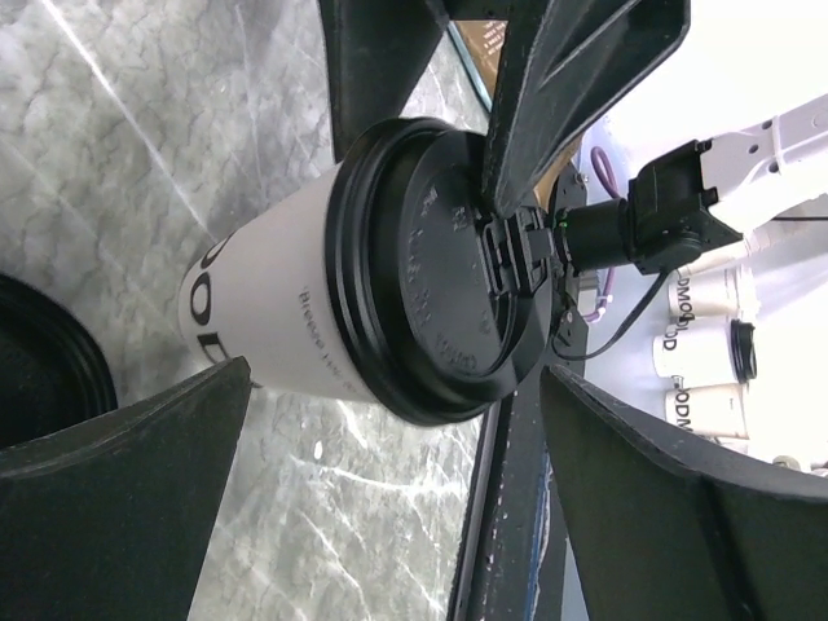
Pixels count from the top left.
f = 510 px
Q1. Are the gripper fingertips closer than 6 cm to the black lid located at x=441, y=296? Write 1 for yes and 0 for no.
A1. 1

